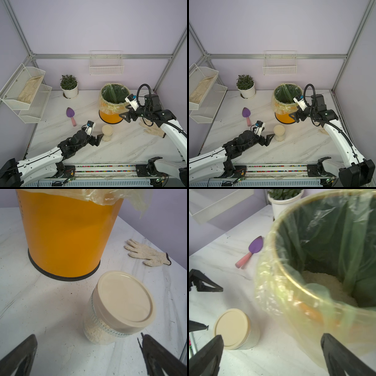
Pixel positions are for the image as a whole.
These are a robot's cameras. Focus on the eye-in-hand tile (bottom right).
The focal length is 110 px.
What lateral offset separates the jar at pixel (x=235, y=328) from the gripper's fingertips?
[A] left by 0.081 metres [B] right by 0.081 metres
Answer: [A] left by 0.081 metres
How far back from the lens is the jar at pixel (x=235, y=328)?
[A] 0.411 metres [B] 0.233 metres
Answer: [B] 0.233 metres
